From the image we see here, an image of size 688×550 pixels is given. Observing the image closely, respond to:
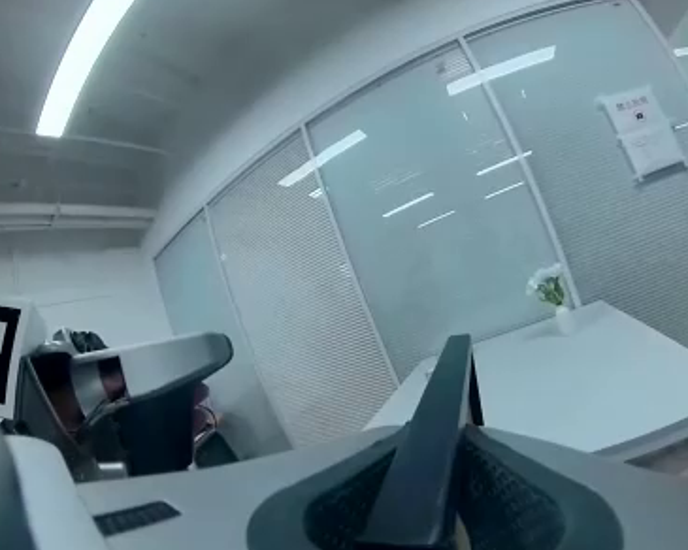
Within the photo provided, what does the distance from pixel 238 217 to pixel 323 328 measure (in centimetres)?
103.6

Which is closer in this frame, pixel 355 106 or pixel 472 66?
pixel 472 66

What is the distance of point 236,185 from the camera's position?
6.997ft

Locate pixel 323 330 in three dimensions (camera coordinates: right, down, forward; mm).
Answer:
(-134, 342, 1799)

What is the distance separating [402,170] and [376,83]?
1.945 feet

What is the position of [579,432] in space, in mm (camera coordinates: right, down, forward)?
(429, 313, 372)

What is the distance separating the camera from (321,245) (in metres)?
1.763

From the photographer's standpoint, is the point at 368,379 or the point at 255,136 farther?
the point at 255,136

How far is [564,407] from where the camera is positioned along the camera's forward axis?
18.52 inches

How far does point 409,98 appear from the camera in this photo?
1.434 m

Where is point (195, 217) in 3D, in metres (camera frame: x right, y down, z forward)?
(-1.264, -0.473, 2.417)

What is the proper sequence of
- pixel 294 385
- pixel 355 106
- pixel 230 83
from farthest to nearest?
pixel 230 83 > pixel 294 385 > pixel 355 106

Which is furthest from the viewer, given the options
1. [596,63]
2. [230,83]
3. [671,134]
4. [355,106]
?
[230,83]

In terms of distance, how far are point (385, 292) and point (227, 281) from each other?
4.272 ft

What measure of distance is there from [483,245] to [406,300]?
1.669ft

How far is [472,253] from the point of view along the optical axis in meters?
1.315

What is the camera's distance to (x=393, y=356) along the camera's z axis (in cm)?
157.9

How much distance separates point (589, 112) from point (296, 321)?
2.086 meters

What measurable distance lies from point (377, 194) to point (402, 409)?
43.80 inches

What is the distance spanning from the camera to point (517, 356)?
0.898m

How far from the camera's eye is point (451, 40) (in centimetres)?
127.0

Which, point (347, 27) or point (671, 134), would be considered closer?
point (671, 134)

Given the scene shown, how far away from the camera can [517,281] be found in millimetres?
1205
